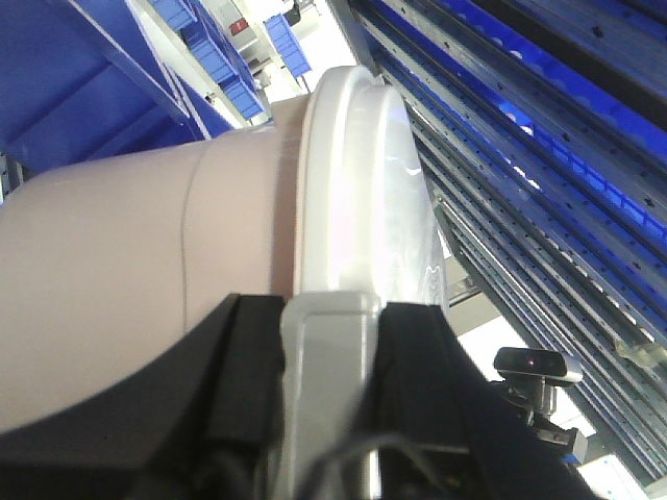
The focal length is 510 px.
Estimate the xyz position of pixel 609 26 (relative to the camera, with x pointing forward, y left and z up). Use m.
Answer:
(0.399, -0.219, 0.154)

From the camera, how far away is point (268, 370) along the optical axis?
90mm

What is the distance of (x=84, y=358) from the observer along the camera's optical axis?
153 mm

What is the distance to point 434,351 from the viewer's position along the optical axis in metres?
0.10

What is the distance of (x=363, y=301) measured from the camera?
0.342 feet

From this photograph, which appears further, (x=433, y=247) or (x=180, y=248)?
(x=433, y=247)

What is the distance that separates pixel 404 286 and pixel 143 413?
109mm

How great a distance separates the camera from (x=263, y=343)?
9.7 cm

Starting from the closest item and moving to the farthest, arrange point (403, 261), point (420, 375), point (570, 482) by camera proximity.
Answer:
point (570, 482), point (420, 375), point (403, 261)

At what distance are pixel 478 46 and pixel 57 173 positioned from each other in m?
0.59

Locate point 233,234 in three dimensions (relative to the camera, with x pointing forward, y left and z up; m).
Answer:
(0.144, 0.025, -0.002)

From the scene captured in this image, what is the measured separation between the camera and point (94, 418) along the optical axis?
6.8 cm

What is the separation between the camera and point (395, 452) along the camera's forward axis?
0.08 metres

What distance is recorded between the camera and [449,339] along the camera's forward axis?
100mm

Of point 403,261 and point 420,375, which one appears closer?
point 420,375

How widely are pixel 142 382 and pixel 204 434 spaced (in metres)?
0.01

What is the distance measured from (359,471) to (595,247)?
0.77m

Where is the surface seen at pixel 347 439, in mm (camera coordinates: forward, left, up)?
(96, -5, -39)

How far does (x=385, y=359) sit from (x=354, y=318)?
10 mm

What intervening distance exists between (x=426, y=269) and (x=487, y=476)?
156mm

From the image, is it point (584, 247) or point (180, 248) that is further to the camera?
point (584, 247)

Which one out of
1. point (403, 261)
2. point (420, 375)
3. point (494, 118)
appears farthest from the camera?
point (494, 118)

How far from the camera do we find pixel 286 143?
6.34 inches
